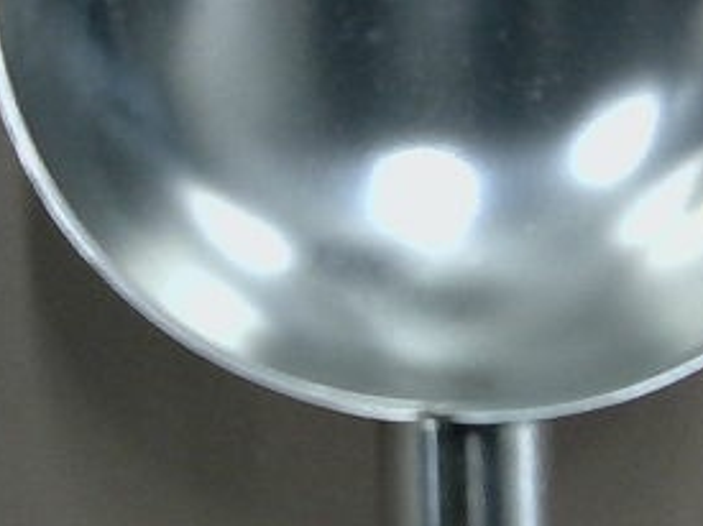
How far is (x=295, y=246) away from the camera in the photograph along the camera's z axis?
14.8 cm

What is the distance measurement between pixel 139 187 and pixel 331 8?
0.034 meters

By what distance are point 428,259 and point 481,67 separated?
0.087 feet

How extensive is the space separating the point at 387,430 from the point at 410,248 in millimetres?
24

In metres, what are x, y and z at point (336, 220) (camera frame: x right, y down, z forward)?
(-0.002, -0.005, 0.150)

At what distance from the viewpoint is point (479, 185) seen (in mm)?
151

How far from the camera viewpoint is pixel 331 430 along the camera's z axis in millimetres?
171

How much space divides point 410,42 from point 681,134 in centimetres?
3.7

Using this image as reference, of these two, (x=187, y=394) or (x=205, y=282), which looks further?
(x=187, y=394)

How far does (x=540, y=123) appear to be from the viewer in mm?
153

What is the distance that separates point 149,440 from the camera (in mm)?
170

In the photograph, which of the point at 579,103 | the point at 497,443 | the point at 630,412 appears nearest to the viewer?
the point at 497,443

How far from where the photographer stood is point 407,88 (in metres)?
0.153

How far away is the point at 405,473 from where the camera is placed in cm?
13.4

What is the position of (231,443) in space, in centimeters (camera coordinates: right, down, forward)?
(-1.7, 2.6, 17.1)

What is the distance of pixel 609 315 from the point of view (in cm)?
14.4

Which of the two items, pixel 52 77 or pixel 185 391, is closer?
pixel 52 77

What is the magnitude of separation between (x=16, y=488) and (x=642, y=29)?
108mm

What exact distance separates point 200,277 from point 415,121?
0.035m

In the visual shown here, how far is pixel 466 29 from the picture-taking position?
15.4 centimetres

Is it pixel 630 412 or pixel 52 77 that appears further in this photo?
pixel 630 412

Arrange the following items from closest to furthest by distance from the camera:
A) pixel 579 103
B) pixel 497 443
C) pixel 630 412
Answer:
pixel 497 443
pixel 579 103
pixel 630 412

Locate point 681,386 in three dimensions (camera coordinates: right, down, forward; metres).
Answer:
(0.048, 0.018, 0.174)
